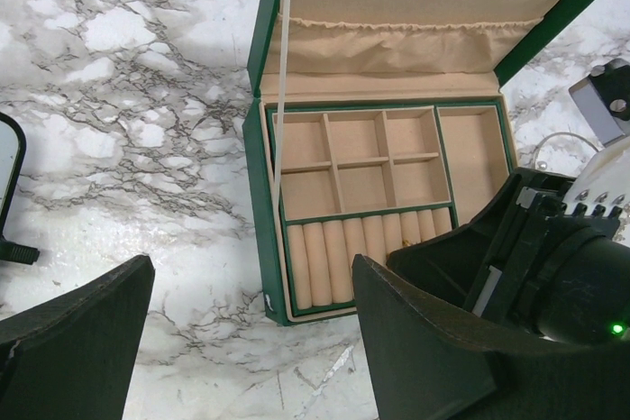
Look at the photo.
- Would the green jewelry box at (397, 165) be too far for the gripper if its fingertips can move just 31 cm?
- No.
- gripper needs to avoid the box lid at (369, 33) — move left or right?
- Left.
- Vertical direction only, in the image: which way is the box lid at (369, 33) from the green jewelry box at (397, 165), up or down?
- Up.
